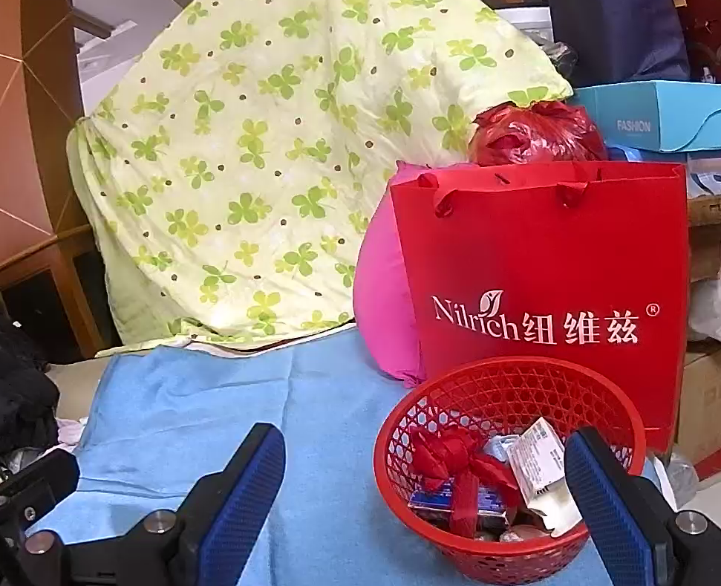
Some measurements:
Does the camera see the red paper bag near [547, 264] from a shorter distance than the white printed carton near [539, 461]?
No
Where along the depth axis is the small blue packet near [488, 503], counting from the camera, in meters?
About 0.350 m
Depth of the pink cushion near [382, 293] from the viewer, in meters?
About 0.774 m
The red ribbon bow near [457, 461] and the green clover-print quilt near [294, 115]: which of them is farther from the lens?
The green clover-print quilt
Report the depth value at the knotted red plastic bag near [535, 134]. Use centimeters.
About 58.5 cm
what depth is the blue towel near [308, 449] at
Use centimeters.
About 63.9 cm
